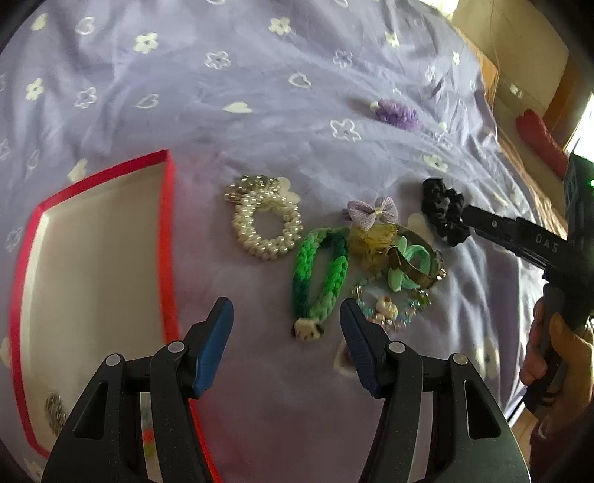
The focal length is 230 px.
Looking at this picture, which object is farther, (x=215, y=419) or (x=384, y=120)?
(x=384, y=120)

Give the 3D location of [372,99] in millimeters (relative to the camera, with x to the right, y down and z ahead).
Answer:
(157, -263, 336)

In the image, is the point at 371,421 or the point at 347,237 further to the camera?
the point at 347,237

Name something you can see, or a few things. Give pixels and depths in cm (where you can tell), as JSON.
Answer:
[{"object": "pearl bracelet", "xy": [266, 223]}, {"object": "beaded bracelet", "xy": [390, 307]}, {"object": "red-rimmed box", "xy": [167, 238], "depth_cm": 15.9}, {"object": "green braided band", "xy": [319, 275]}, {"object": "gold bangle", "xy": [416, 260]}, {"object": "black scrunchie", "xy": [444, 210], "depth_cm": 20.0}]

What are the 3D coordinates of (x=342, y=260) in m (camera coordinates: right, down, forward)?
(0.041, 0.011, 0.163)

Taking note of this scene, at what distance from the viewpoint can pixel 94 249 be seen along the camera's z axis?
16.1 centimetres

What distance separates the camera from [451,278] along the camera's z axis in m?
0.18

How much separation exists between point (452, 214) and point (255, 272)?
0.21 meters

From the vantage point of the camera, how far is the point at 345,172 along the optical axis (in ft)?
0.73

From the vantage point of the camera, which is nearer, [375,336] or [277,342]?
[375,336]

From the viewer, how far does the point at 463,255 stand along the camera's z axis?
0.19 metres

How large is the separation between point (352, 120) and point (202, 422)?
364 mm

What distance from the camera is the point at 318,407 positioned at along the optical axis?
0.388ft

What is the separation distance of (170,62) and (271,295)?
402 millimetres

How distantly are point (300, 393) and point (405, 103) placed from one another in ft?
1.75

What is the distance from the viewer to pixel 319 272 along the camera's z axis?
0.17 m

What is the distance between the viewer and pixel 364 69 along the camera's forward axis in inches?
14.04

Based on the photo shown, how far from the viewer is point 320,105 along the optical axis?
11.43 inches
